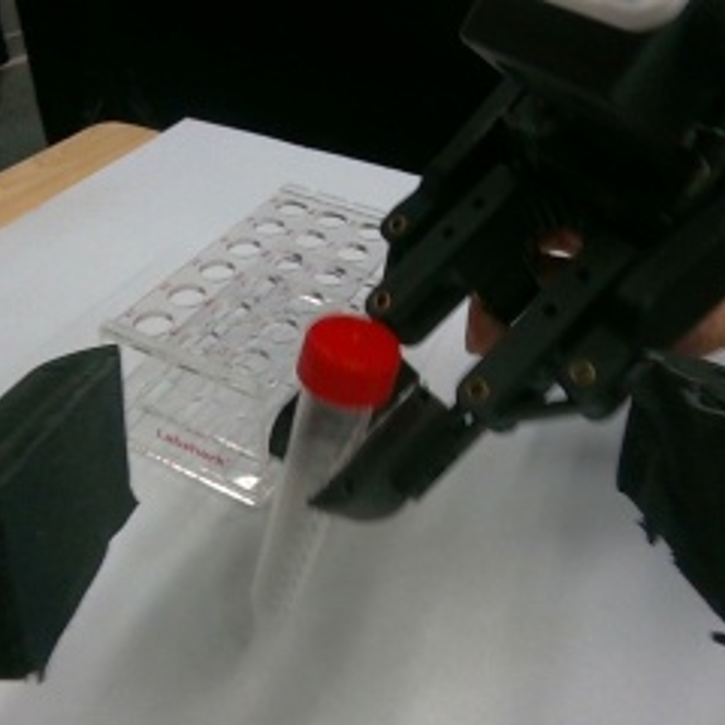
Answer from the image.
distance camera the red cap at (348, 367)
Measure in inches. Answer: 5.1in
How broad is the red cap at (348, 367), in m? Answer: 0.020m
